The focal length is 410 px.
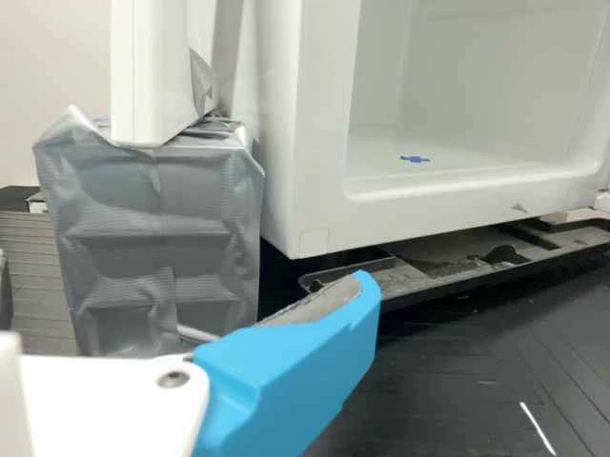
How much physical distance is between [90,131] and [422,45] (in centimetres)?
42.2

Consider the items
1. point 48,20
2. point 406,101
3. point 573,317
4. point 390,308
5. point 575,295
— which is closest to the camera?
point 390,308

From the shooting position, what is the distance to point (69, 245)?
0.599ft

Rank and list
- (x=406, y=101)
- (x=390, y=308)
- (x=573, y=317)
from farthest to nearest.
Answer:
(x=406, y=101) > (x=573, y=317) > (x=390, y=308)

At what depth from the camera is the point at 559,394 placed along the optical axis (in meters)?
0.20

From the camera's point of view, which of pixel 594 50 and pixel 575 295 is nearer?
pixel 575 295

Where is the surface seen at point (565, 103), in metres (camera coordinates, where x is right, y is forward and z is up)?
(0.211, 0.345, 0.103)

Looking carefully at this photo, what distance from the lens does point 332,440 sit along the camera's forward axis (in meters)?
0.17

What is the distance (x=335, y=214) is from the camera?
0.778 ft

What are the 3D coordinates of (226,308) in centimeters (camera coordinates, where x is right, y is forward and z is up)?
(-4.1, 20.7, -4.0)

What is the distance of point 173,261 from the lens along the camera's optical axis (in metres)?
0.19

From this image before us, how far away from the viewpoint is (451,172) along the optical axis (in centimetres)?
29.3

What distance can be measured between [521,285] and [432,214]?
0.09 metres

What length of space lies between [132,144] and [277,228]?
92 millimetres

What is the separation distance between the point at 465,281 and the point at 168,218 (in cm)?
17.9

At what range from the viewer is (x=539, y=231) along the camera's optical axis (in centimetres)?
33.4

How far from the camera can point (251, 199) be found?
18.8 cm

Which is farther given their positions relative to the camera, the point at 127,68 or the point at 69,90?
the point at 69,90

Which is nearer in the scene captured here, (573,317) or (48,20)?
(573,317)

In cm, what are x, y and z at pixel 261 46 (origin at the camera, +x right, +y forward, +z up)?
(-2.6, 22.9, 10.0)

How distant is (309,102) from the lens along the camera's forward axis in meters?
0.21

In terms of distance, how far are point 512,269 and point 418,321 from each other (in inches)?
3.13

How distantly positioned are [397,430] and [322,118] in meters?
0.15
